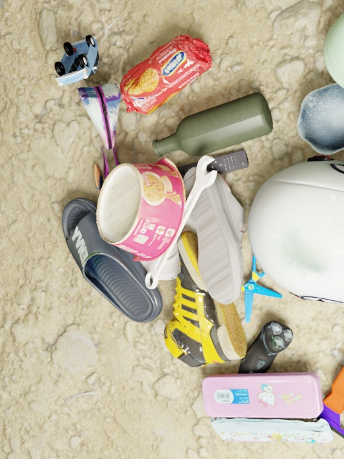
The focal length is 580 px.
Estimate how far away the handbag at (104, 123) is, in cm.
102.9
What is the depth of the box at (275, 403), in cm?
100.7
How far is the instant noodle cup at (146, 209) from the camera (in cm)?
99.7
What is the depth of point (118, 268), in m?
1.024
